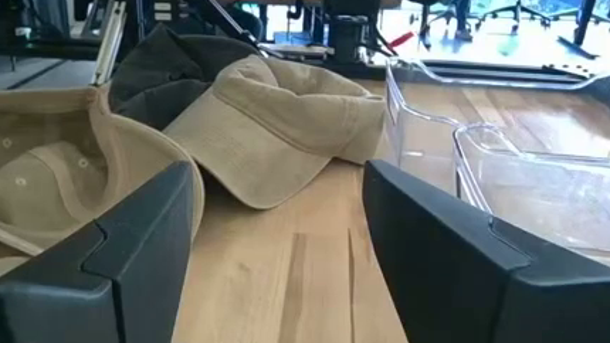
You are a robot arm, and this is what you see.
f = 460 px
(1) Panning a tight window horizontally from the upturned cap near (20, 189) toward the tan cap near (290, 139): is that a pan to the left or right?
Solution: Right
(2) If a vertical crop line were drawn between the tan cap near (290, 139) and the upturned cap near (20, 189), which side, left or right, should you keep to retain the upturned cap near (20, 189)?
Solution: Left
